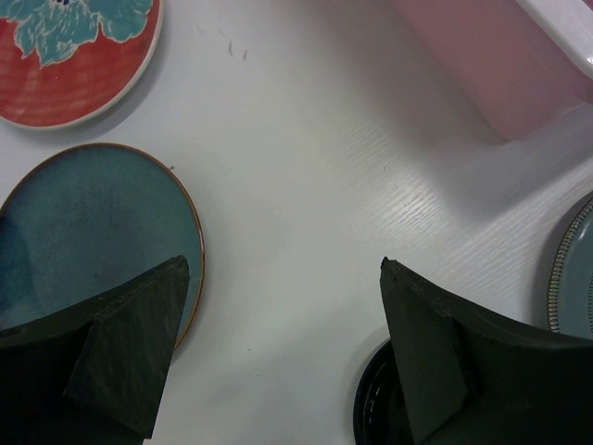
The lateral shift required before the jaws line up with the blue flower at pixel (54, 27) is 9.5 inches to the left.
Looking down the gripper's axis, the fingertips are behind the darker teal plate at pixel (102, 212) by 5.5 inches.
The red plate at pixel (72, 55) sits 13.9 inches from the gripper's fingertips.
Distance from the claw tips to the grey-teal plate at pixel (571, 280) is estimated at 8.7 inches.
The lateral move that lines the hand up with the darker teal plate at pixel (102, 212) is 6.8 inches to the left.
